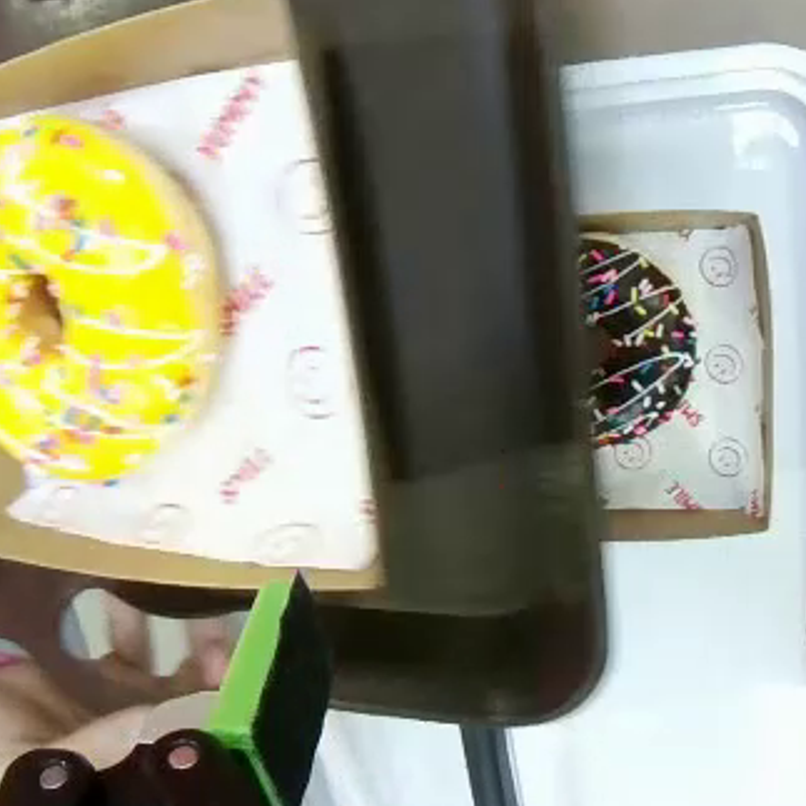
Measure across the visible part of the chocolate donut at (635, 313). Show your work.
Actual span ≈ 7.8 cm
Opposite edges: (632, 251), (648, 433)
Span in pixels = √((648 - 632)² + (433 - 251)²) = 183 px
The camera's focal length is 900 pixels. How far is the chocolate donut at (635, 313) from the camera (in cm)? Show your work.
Depth = focal length · actual span / span in pixels = 900 · 7.8 / 183 = 38.4 cm
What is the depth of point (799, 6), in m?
0.368
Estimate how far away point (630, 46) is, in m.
0.387
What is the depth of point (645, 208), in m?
0.386
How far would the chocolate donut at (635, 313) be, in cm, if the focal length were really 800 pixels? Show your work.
Depth = focal length · actual span / span in pixels = 800 · 7.8 / 183 = 34.1 cm
